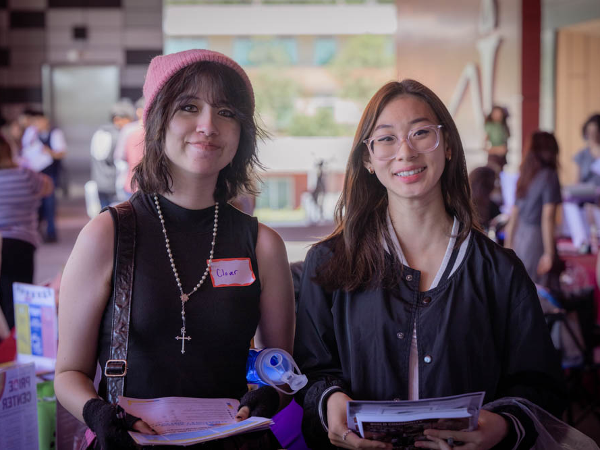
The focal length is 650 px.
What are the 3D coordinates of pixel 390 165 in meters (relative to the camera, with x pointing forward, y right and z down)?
(1.43, 0.20, -0.13)

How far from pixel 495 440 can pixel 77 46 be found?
11.3 meters

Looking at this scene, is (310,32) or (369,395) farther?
(310,32)

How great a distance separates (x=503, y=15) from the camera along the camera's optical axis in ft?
26.6

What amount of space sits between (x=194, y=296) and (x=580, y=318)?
2.64 metres

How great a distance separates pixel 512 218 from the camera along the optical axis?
14.8 feet

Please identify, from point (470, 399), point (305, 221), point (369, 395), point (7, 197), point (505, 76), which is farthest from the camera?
point (305, 221)

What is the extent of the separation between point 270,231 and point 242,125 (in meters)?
0.26

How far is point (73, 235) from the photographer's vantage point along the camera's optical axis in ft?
29.9

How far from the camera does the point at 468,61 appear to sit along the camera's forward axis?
8.47 metres

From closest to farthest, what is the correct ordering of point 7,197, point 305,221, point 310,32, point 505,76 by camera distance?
point 7,197 < point 505,76 < point 305,221 < point 310,32

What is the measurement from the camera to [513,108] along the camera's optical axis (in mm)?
8170

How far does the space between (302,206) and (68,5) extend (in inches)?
209

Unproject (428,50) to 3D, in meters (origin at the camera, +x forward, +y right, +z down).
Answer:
(8.70, 1.73, -2.36)

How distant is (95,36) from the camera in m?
11.1

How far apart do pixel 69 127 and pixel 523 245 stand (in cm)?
898

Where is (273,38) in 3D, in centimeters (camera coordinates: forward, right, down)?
(1346, -55, -388)

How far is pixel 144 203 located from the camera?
4.86 feet

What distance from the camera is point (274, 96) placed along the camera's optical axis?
45.0ft

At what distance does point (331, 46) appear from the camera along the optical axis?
1362cm

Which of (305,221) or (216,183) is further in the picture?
(305,221)

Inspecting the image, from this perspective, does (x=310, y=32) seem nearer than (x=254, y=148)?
No

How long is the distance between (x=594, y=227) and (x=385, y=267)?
6.26 meters
